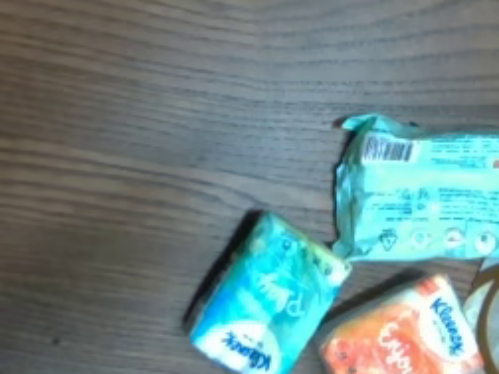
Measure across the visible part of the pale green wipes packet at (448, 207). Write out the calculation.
Physical size ~ 6.4 cm
Endpoints: (446, 256), (452, 133)
Size in pixels = sqrt((452 - 446)**2 + (256 - 133)**2) = 123 px
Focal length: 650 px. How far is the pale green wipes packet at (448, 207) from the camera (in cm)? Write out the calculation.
Depth = focal length * physical size / size in pixels = 650 * 6.4 / 123 = 33.8 cm
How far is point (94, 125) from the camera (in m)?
0.327
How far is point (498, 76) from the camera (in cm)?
36.7
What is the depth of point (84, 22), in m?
0.328
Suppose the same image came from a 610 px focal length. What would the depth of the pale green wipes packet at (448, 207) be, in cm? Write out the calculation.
Depth = focal length * physical size / size in pixels = 610 * 6.4 / 123 = 31.7 cm
